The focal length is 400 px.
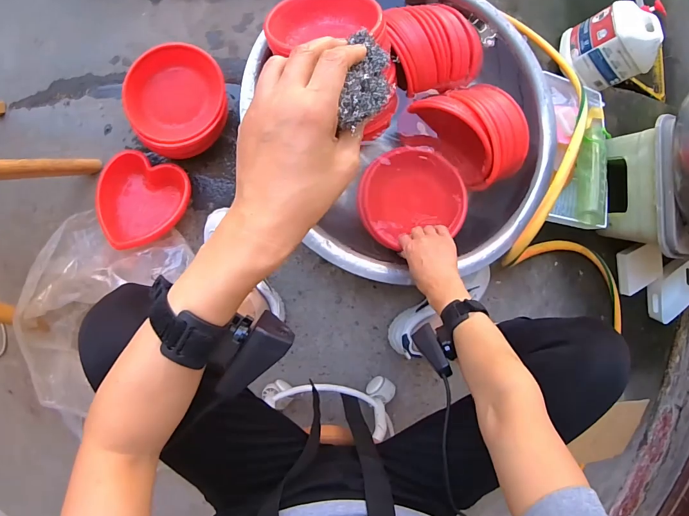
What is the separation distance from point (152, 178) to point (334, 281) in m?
0.396

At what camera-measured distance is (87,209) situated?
67.0 centimetres

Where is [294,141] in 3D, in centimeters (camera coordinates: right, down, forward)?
(-2.9, -6.9, 22.4)

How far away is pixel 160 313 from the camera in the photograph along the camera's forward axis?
24.2cm

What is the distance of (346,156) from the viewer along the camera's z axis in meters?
0.249

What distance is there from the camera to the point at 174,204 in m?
0.661

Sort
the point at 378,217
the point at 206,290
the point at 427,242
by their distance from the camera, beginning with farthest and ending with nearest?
the point at 378,217 > the point at 427,242 > the point at 206,290

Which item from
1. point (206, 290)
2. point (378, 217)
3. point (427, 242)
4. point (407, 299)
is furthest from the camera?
point (407, 299)

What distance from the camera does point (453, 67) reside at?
58.7cm

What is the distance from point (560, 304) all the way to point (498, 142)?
470mm

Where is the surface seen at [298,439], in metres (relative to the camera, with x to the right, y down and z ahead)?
(-0.053, 0.228, 0.457)

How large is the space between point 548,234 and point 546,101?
311mm

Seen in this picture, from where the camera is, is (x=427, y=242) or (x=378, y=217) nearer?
(x=427, y=242)

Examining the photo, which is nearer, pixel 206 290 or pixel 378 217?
pixel 206 290

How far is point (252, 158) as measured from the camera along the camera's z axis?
0.768 ft

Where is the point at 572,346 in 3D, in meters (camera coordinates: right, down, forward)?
(0.244, 0.094, 0.362)

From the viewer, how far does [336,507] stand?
1.246 feet

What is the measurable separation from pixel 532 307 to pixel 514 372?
1.770ft

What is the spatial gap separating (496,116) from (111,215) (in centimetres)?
69.9

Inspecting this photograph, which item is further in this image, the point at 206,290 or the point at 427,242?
the point at 427,242

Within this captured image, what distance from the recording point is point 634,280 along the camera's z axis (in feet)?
2.598

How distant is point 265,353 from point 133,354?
0.307ft

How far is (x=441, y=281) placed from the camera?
51.9cm
